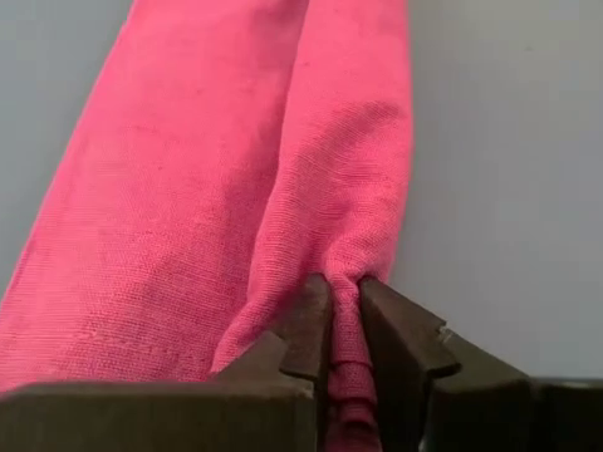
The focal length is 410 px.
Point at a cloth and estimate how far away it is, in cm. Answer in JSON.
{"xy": [226, 192], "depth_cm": 12.8}
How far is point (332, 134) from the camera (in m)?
0.118
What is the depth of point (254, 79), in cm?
14.9
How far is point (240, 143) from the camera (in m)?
0.137
